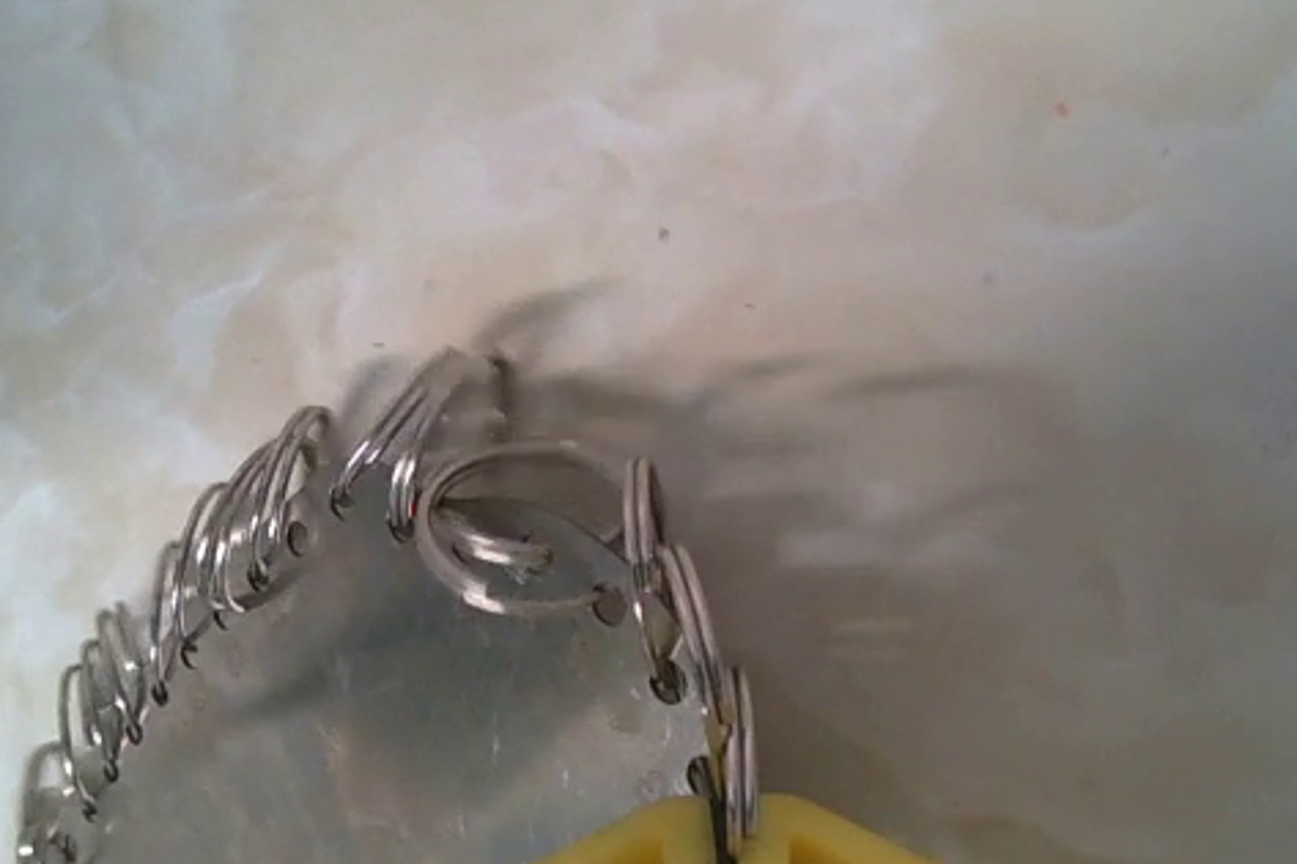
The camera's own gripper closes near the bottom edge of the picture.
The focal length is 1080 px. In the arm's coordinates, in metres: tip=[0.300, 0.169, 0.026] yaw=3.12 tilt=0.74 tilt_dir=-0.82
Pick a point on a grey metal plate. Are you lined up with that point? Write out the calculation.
Grey metal plate: pixel (379, 747)
Going straight down, the gripper lands at: (821, 811)
Error right in the image ≈ -0.063 m
Error up in the image ≈ 0.000 m
Image right, in the arm's axes = (cos(yaw), sin(yaw)) = (cos(3.12), sin(3.12)) = (-1.000, 0.022)
Image up, in the arm's axes = (-sin(yaw), cos(yaw)) = (-0.022, -1.000)
Move = error right * image right + error up * image up = -0.063 * (-1.000, 0.022) + 0.000 * (-0.022, -1.000) = (0.063, -0.001) m
Goal = tip + move = (0.300, 0.169) + (0.063, -0.001) = (0.363, 0.168) m
Distance to move = sqrt(0.063^2 + (-0.001)^2) = 0.063 m
Lined up (within 0.02 m)? 0.063 >= 0.02, so no
